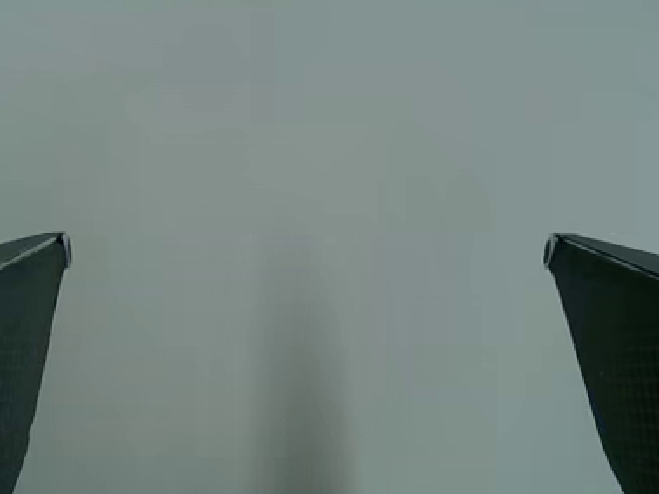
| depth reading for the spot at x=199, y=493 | 5.3 in |
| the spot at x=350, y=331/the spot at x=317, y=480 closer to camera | the spot at x=317, y=480 |
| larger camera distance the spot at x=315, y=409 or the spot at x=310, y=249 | the spot at x=310, y=249 |
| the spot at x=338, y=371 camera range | 6.5 in |
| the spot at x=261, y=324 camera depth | 6.6 in |
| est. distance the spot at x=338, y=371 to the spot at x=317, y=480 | 1.1 in |
